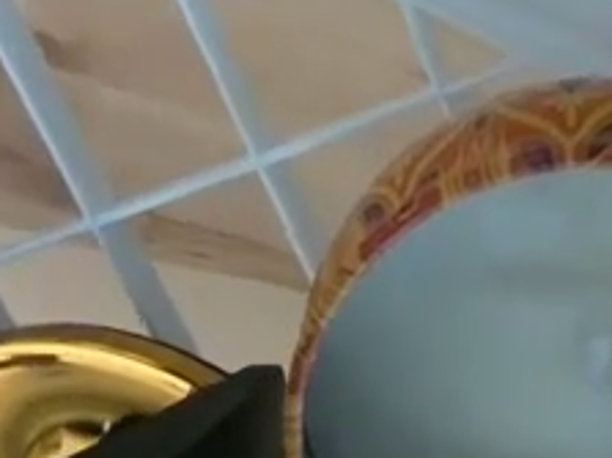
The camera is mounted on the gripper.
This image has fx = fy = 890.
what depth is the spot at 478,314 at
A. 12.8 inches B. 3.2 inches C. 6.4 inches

B

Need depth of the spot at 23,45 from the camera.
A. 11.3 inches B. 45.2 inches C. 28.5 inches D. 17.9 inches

A

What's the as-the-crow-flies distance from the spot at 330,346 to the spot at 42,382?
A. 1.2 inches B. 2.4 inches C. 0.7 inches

B

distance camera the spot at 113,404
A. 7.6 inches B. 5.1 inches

B

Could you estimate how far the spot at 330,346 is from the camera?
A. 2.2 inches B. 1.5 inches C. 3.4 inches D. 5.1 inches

C

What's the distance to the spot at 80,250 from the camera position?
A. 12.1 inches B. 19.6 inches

A

